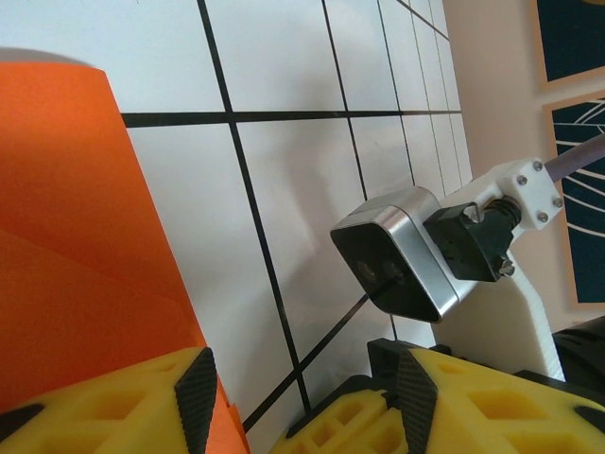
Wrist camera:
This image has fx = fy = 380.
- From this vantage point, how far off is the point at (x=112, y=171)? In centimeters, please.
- 9.3 cm.
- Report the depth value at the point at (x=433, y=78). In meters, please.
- 0.408 m.
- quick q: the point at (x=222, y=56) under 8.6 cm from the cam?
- No.
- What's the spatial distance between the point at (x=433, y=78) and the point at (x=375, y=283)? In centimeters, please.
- 34.6 cm.
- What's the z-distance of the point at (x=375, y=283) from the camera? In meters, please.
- 0.141 m.
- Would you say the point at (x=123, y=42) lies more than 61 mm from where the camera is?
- Yes.
